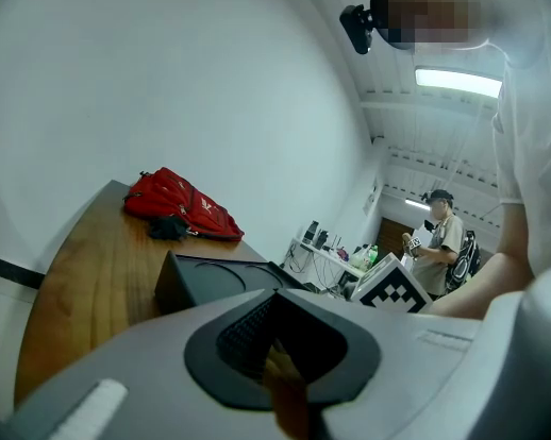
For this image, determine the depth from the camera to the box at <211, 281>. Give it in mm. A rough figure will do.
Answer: 210
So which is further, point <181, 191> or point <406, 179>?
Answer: point <406, 179>
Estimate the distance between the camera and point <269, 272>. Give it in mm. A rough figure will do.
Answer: 348
